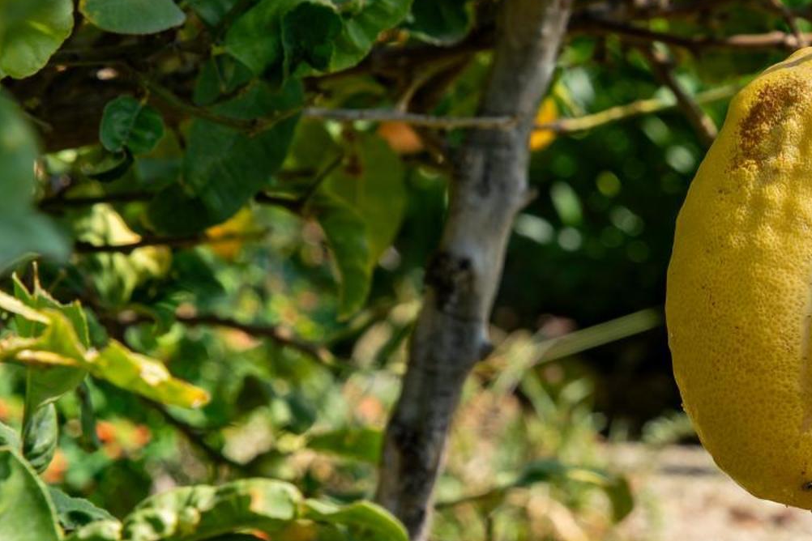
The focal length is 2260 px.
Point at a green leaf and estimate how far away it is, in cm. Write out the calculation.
Position in the image: (220, 518)
Opposite edges: (67, 538), (395, 518)
Apparent size = sqrt((395 - 67)^2 + (538 - 518)^2) = 329 px
Actual size: about 9.6 cm
Depth = focal length * actual size / apparent size = 2260 * 9.6 / 329 = 65.9 cm
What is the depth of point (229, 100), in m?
0.885
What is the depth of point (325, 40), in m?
0.814
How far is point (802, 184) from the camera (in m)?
0.743
